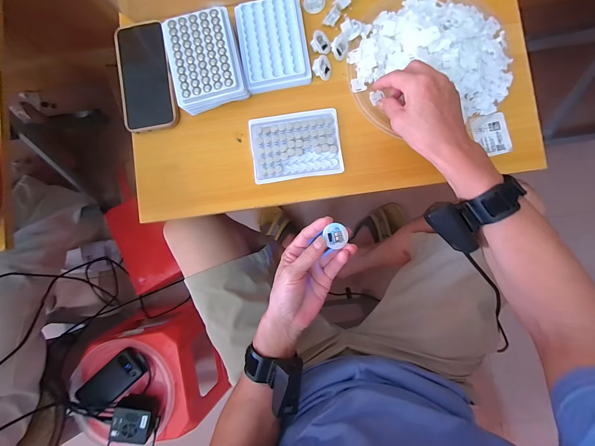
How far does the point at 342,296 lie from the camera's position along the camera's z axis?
810 mm

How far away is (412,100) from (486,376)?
2.788 feet

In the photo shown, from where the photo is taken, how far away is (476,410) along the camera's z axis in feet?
2.53

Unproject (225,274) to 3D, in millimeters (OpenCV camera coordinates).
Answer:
(-117, 84, 449)

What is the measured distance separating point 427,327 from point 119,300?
78.5 cm

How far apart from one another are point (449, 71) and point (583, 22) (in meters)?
0.57

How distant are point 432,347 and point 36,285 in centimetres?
82.3

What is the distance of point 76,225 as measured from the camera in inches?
30.91

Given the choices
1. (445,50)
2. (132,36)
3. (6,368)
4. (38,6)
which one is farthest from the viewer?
(38,6)

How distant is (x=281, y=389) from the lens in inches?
12.77

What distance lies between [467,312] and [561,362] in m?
0.14

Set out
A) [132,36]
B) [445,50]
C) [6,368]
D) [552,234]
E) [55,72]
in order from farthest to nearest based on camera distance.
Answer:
[55,72] > [6,368] > [132,36] > [445,50] > [552,234]

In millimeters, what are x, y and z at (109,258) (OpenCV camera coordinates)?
(-561, 105, 815)

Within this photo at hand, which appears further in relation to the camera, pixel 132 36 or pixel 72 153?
pixel 72 153

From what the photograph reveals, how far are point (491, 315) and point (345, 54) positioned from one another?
1.475 ft

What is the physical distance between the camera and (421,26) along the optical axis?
14.23 inches

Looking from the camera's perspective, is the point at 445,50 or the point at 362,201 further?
the point at 362,201

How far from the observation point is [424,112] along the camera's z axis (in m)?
0.32

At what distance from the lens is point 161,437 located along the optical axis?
1.848ft

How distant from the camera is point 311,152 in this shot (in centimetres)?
40.1

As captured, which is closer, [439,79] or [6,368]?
[439,79]

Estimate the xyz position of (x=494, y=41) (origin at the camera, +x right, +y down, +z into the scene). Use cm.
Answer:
(27.5, -25.4, 38.3)

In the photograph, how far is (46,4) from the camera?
686 millimetres
